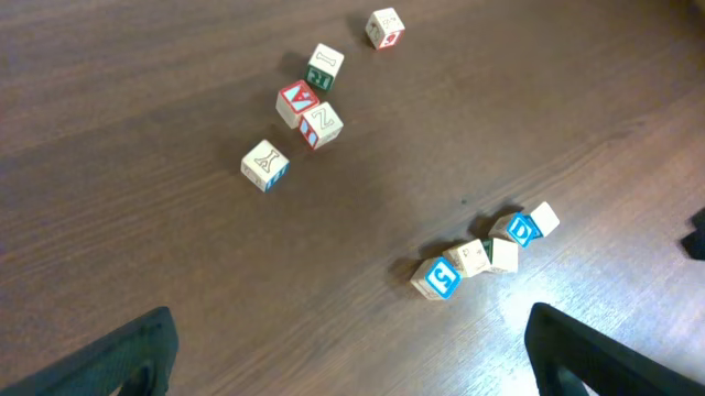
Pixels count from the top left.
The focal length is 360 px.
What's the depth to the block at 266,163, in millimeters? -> I'd estimate 318 mm.
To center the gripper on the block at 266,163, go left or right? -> I'm going with left.
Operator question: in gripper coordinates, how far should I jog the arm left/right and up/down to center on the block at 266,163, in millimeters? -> You'd move 77 mm to the left and 39 mm down.
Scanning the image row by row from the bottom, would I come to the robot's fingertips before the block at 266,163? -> Yes.
